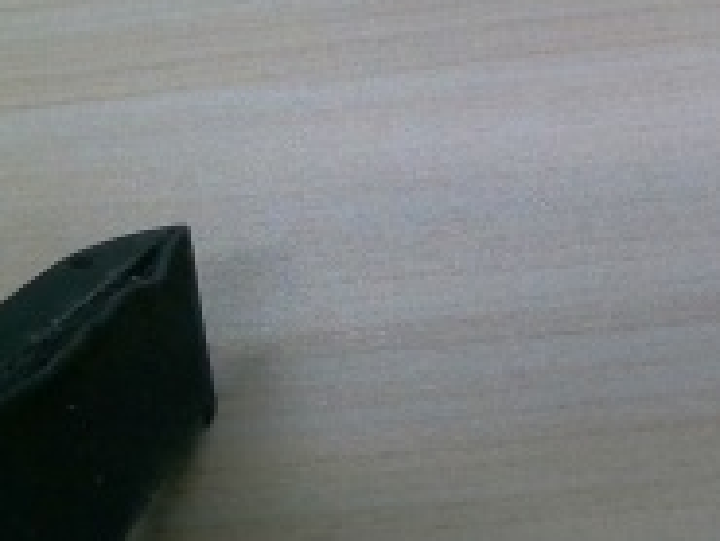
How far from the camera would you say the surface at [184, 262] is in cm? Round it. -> 9 cm
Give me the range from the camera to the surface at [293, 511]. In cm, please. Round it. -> 10 cm
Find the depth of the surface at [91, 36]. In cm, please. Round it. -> 13 cm
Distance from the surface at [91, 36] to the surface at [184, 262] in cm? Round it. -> 6 cm
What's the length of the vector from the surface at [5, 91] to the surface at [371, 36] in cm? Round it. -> 5 cm
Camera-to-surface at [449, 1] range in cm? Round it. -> 12 cm
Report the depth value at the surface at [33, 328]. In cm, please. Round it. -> 7 cm
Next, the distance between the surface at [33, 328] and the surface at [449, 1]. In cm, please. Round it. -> 8 cm
